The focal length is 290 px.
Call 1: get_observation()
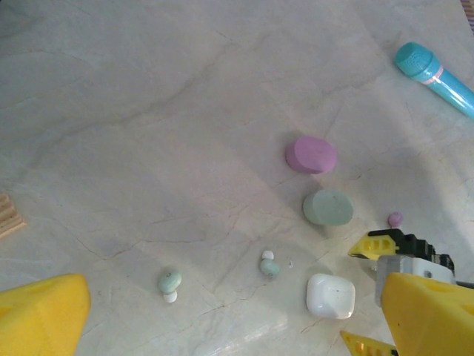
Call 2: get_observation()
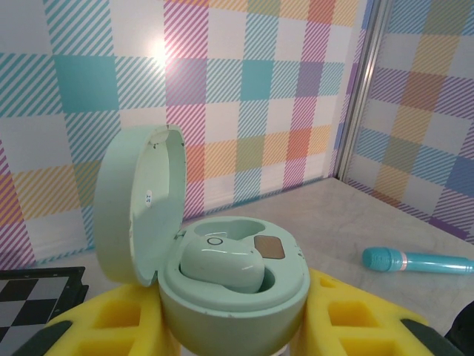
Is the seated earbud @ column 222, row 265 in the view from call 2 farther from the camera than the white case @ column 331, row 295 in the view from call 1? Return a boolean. False
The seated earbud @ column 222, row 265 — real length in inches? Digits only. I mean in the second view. 0.8
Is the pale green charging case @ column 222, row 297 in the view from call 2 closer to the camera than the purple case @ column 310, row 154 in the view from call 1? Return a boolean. True
